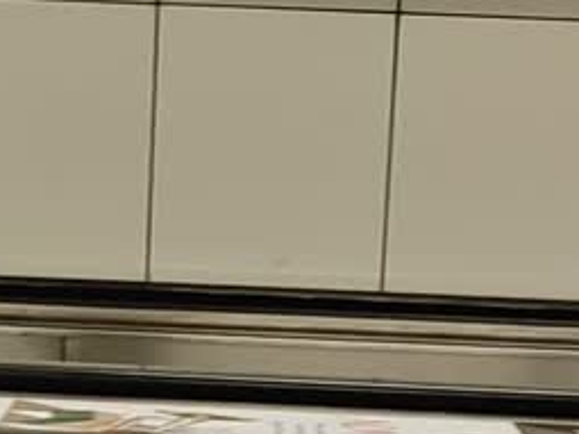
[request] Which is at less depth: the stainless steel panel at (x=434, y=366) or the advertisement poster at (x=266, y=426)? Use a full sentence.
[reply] Weighing the stainless steel panel at (x=434, y=366) against the advertisement poster at (x=266, y=426) for camera distance, the nearer is the advertisement poster.
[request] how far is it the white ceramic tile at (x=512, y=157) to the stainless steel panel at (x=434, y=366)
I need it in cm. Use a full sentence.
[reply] The distance from the white ceramic tile at (x=512, y=157) to the stainless steel panel at (x=434, y=366) is 44.7 cm.
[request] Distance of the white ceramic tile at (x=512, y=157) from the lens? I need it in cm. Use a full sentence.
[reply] Along the camera's viewing axis, the white ceramic tile at (x=512, y=157) is 448.9 cm out.
